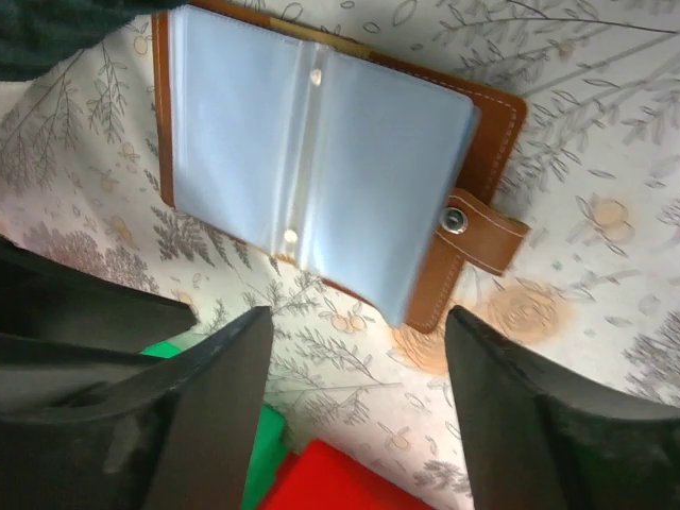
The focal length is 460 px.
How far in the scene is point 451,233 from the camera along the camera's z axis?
6.54 inches

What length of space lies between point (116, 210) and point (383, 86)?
187 mm

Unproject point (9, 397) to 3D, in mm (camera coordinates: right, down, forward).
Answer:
(-113, 49, 160)

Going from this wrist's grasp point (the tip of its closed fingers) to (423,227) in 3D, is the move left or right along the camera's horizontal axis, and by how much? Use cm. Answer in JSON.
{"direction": "right", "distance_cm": 2.6}

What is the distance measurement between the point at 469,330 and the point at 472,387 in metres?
0.014

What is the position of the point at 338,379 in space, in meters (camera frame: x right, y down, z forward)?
(-0.001, 0.068, 0.248)

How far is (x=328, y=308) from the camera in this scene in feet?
0.754

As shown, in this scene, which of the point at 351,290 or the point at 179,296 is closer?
the point at 351,290

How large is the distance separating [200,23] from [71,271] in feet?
0.387

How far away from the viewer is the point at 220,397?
99 millimetres

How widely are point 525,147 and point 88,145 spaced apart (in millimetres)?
230

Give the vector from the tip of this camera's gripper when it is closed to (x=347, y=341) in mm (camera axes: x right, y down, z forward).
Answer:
(-1, 24, 84)

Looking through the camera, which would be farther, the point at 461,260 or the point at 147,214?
the point at 147,214

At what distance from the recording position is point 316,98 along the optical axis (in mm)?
179

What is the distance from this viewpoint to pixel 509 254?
0.164 metres

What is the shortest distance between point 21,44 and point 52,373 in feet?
0.361

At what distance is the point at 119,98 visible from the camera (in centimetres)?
23.5

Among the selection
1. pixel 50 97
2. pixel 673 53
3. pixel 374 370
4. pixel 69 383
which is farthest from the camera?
pixel 50 97

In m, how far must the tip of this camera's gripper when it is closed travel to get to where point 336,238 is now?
0.055

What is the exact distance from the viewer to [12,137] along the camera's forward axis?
291 mm

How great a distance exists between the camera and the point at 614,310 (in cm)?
16.5

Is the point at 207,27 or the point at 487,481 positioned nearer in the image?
the point at 487,481

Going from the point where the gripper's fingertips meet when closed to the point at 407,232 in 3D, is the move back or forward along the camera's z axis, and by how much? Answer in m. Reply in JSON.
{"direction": "forward", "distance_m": 0.030}

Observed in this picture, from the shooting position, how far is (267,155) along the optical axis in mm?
196

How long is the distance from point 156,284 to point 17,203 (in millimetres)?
124

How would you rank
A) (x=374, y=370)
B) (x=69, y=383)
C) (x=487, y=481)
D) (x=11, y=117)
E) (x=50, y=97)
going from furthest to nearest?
(x=11, y=117) > (x=50, y=97) > (x=374, y=370) > (x=69, y=383) > (x=487, y=481)

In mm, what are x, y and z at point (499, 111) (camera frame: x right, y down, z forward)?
(54, -49, 154)
